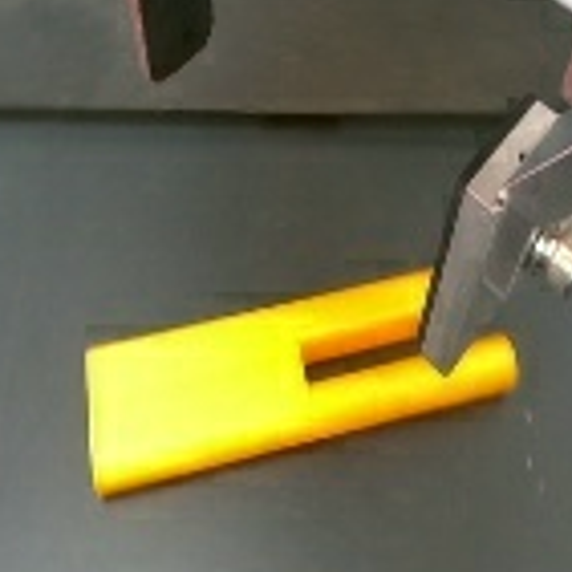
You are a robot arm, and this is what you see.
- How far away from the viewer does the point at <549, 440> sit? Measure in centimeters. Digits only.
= 22.9
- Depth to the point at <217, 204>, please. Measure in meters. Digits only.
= 0.275
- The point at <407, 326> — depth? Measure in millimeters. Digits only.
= 237
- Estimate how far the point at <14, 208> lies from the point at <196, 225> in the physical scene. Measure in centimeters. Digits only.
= 8.0
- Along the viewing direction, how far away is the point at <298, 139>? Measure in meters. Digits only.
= 0.292
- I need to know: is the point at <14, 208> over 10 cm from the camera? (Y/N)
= Y
